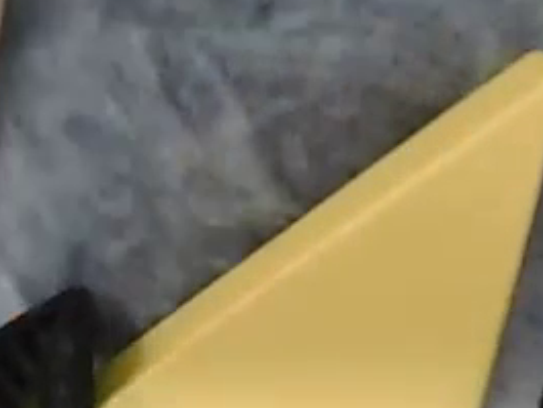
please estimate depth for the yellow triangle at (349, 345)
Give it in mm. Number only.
109
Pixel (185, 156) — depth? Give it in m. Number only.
0.107
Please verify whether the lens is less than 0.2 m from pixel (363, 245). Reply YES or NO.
YES.
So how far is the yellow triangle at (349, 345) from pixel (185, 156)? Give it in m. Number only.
0.029
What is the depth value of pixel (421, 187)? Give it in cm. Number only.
10.0
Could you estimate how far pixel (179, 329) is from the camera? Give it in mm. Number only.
110
